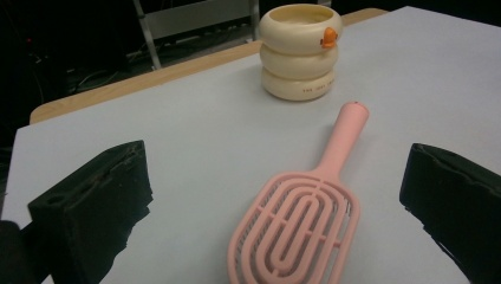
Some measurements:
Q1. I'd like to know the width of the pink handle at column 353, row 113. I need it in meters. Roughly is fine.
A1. ~0.02 m.

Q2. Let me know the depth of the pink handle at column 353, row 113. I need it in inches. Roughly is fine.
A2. ~11 in.

